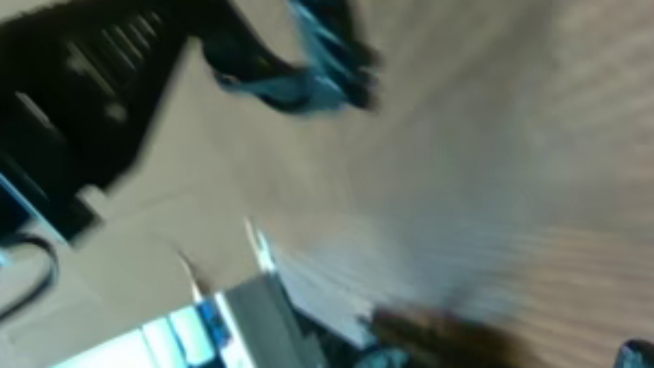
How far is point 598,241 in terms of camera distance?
271 mm

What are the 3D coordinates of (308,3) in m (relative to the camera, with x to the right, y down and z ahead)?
(-0.005, -0.051, 0.196)

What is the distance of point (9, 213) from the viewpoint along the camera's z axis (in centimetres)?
22.4

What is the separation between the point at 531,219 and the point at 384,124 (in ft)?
0.400

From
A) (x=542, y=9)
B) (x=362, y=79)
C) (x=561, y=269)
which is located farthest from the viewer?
(x=561, y=269)

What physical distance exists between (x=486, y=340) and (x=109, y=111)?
26.1cm

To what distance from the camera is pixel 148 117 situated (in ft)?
0.821

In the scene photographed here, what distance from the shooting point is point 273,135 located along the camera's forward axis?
658 millimetres

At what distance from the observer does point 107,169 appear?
0.782ft

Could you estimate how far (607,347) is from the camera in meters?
0.298

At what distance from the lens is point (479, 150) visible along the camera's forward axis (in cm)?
31.9

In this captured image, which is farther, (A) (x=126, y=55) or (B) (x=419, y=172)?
(B) (x=419, y=172)

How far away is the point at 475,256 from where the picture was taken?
1.227 ft

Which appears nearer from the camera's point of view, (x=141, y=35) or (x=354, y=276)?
(x=141, y=35)

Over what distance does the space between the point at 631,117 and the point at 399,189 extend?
0.694 ft

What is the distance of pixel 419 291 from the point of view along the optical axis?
1.560ft

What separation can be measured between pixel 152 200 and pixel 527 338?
67.8cm

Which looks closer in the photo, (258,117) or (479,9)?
(479,9)

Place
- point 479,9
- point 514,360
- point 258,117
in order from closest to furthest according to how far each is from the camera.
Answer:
point 479,9 → point 514,360 → point 258,117

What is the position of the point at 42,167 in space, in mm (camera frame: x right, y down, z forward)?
(-90, -5, 216)

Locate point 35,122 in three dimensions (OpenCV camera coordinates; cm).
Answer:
(-9.3, -2.0, 21.6)

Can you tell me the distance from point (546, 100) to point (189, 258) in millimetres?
765

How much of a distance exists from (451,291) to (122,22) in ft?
0.855
